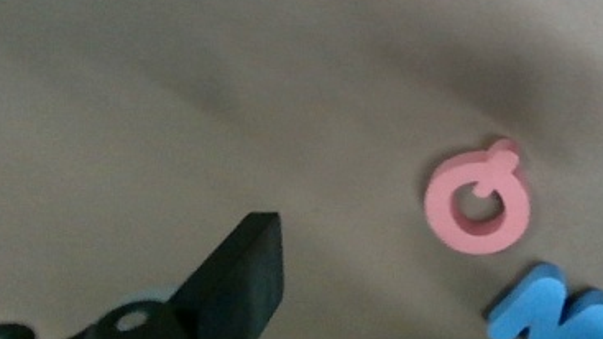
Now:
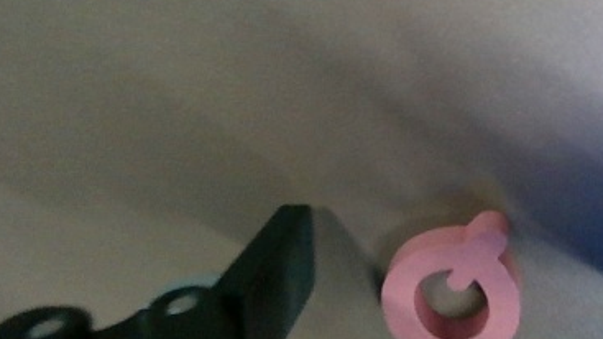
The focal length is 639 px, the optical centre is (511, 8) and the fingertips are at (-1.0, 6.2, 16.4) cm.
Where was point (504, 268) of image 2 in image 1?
[516, 180]
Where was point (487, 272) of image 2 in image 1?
[503, 183]
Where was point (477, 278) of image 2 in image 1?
[496, 188]
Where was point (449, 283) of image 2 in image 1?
[475, 192]
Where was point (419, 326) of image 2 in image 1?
[454, 225]
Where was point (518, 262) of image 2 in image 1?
[527, 175]
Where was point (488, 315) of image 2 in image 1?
[505, 215]
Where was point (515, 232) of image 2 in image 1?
[524, 153]
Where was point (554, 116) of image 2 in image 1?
[552, 65]
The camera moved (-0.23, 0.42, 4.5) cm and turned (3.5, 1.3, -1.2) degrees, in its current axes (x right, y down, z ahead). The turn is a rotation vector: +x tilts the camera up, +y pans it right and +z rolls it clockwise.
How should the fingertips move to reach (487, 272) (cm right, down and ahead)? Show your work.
Match in image 1: (503, 183)
Lens distortion: small
With the camera's turn undone = (503, 183) rotated by (-3.5, -1.3, 1.2) degrees = (484, 225)
Shift in y = 225 - 272 = -47 px
Pixels from centre = 225 - 8 = 217 px
Depth = (focal length × move down - pixels from centre × move ahead) / shift = (639 × 0.42 - 217 × 4.5) / (-47) = (268.38 - 976.5) / (-47) = -708.12 / (-47) = 15.1 cm
Right of the camera = (x - centre x) × depth / focal length = (487 - 511) × 15.1 / 639 = -0.6 cm
Down from the camera = (y - centre y) × depth / focal length = (272 - 8) × 15.1 / 639 = 6.2 cm
From the fingertips = (right, down, depth) - fingertips = (-0.6, 6.2, 15.1) - (-1.0, 6.2, 16.4) = (0.4, 0.0, -1.3) cm
Between the fingers? yes
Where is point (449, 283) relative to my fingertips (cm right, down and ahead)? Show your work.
Match in image 1: (475, 192)
Lens distortion: small
With the camera's turn undone = (475, 192) rotated by (-3.5, -1.3, 1.2) degrees = (455, 234)
Shift in y = 234 - 283 = -49 px
Pixels from centre = 234 - 8 = 226 px
Depth = (focal length × move down - pixels from centre × move ahead) / shift = (639 × 0.42 - 226 × 4.5) / (-49) = (268.38 - 1017) / (-49) = -748.62 / (-49) = 15.3 cm
Right of the camera = (x - centre x) × depth / focal length = (449 - 511) × 15.3 / 639 = -1.5 cm
Down from the camera = (y - centre y) × depth / focal length = (283 - 8) × 15.3 / 639 = 6.6 cm
From the fingertips = (right, down, depth) - fingertips = (-1.5, 6.6, 15.3) - (-1.0, 6.2, 16.4) = (-0.5, 0.4, -1.1) cm
Between the fingers? yes
